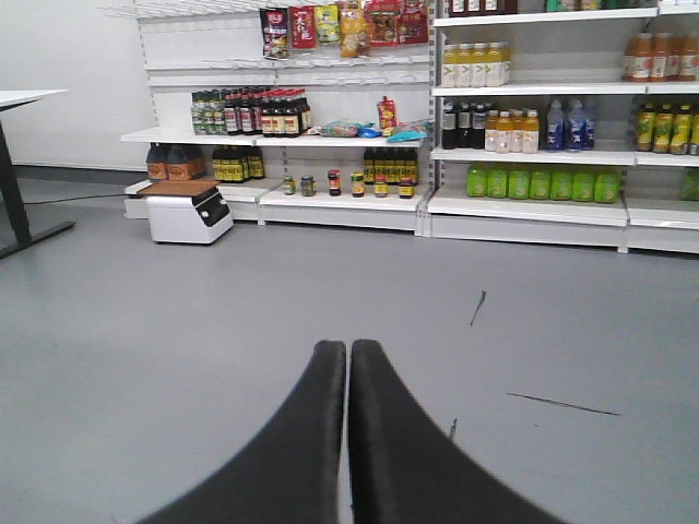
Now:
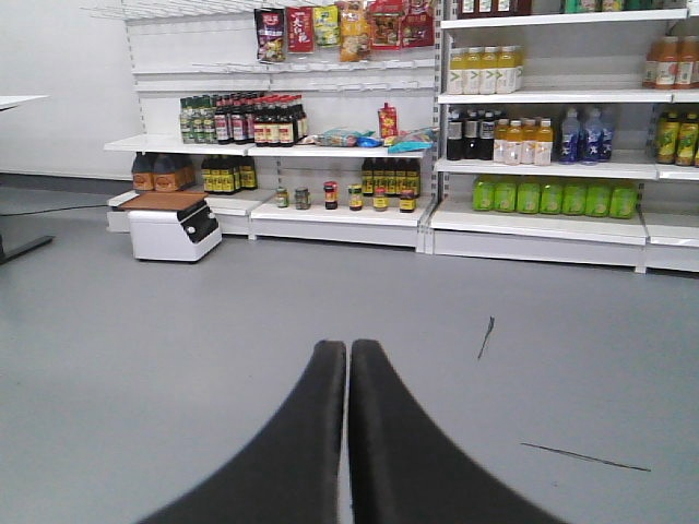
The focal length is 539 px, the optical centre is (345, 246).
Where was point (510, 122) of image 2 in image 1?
[500, 113]
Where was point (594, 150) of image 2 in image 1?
[578, 138]
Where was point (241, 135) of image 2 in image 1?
[250, 127]
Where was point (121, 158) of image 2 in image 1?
[136, 150]
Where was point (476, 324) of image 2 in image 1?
[468, 297]
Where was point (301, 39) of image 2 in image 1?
[304, 37]
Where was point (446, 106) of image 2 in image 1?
[440, 99]
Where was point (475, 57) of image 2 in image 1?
[465, 52]
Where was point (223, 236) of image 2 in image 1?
[234, 221]
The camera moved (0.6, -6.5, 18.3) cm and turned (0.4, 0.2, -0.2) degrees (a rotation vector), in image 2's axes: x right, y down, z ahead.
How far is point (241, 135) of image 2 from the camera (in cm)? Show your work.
In image 1: (250, 127)
Lens distortion: small
Without the rotation = (250, 127) rotated by (-0.4, -0.2, 0.2) degrees = (249, 131)
Parallax in x = 249 − 241 = 8 px, too small to triangulate
Depth ≈ 280.2 cm
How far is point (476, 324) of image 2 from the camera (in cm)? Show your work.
In image 1: (468, 297)
Lens distortion: small
Without the rotation = (468, 297) rotated by (-0.4, -0.2, 0.2) degrees = (466, 301)
Parallax in y = 301 − 324 = -23 px
Pixels from centre = 301 − 246 = 55 px
Depth = (focal length × move down − pixels from centre × move ahead) ÷ parallax = (539 × (-6.5) − 55 × 18.3) ÷ (-23) = (-3503.5 − 1006.5) ÷ (-23) = -4510 ÷ (-23) = 196.1 cm
